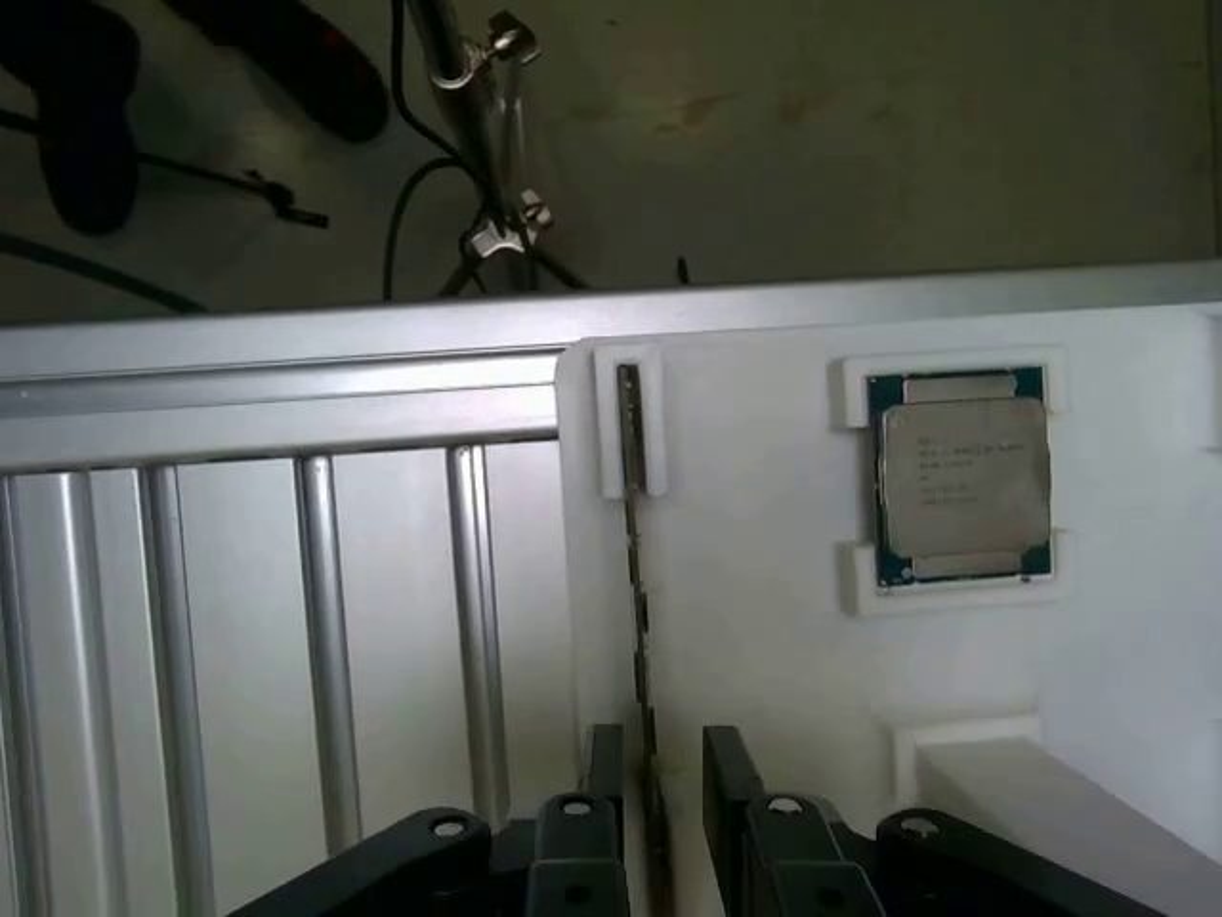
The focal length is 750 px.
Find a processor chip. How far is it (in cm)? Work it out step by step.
Position in the image: (961, 438)
Edges: (956, 375), (966, 578)
Span in pixels = √((966 - 956)² + (578 - 375)²) = 203 px
True span ≈ 5.0 cm
Distance from the camera = focal length · true span / span in pixels = 750 · 5.0 / 203 = 18.5 cm
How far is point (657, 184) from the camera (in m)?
1.062
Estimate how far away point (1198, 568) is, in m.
0.199
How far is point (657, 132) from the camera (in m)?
1.062
